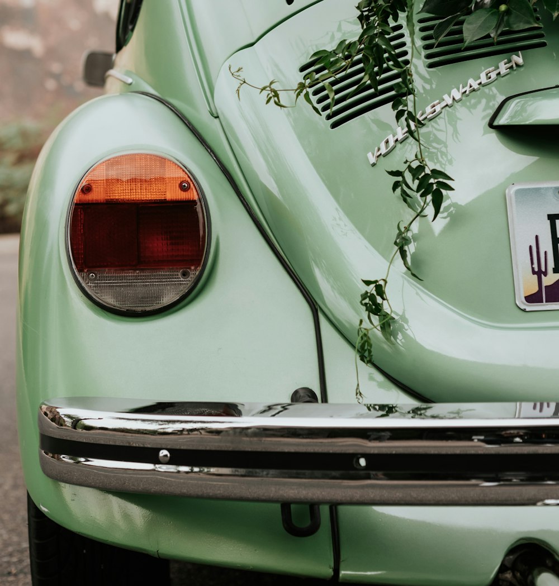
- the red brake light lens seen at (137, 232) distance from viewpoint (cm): 139
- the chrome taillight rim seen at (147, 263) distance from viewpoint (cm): 139
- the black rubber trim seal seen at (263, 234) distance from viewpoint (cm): 143
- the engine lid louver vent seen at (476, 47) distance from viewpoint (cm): 143
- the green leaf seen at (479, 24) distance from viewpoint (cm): 135
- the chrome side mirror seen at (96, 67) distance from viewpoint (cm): 266
